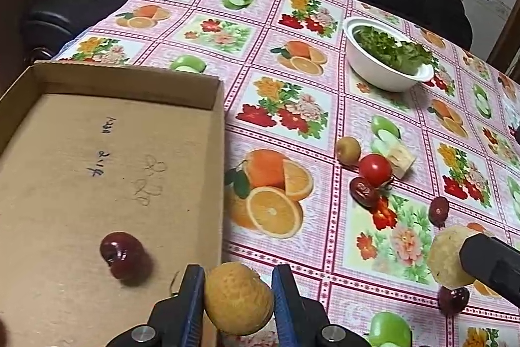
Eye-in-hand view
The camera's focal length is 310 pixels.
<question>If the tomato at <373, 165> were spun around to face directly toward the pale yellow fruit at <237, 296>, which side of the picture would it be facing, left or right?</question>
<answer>Left.</answer>
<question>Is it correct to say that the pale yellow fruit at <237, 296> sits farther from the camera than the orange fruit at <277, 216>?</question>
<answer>No.</answer>
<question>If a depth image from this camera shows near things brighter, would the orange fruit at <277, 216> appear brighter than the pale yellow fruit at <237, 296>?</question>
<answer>No.</answer>
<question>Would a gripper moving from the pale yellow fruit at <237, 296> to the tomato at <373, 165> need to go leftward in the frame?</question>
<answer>No.</answer>
